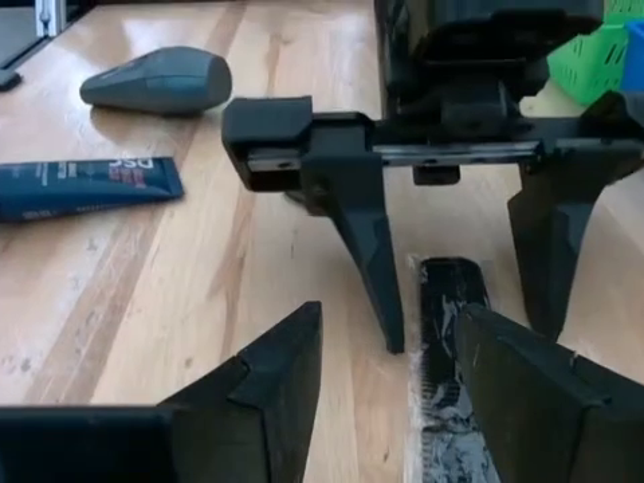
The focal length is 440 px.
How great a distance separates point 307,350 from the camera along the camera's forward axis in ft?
0.28

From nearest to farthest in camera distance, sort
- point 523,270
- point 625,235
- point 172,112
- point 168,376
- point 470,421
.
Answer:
point 470,421 < point 168,376 < point 523,270 < point 625,235 < point 172,112

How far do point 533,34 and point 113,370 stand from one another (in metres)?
0.18

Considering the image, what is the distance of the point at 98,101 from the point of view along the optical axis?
1.020 ft

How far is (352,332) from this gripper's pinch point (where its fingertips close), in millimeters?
67

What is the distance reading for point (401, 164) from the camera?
0.17m

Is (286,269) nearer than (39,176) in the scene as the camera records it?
Yes

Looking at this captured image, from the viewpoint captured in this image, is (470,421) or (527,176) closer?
(470,421)

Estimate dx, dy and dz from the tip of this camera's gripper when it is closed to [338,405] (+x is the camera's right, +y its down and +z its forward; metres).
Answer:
(-0.011, 0.037, 0.043)

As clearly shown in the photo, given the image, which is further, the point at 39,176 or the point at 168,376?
the point at 39,176

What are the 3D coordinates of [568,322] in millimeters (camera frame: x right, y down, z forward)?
(100, 33, 171)

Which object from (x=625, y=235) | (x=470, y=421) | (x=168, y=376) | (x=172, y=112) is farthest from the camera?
(x=172, y=112)

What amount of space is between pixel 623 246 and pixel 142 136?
0.946 feet

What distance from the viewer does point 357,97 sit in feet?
1.07

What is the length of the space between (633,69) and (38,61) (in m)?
0.47

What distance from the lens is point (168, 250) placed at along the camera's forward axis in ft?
0.70

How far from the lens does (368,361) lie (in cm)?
16.3

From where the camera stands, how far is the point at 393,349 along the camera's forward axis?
0.537ft

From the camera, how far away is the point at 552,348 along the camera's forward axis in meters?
0.08

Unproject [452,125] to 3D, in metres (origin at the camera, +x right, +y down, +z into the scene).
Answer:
(0.050, -0.044, 0.163)

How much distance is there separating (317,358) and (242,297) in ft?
0.33

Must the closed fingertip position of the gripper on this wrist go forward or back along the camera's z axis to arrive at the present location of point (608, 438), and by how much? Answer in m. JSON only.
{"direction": "back", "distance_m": 0.057}

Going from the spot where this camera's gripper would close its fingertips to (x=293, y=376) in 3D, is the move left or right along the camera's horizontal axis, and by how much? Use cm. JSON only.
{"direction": "left", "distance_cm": 2.2}

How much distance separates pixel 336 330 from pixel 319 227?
6.3 cm

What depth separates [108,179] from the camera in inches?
9.25

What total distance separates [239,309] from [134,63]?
20.1 centimetres

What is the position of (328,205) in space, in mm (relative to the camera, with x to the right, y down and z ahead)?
(3, -14, 175)
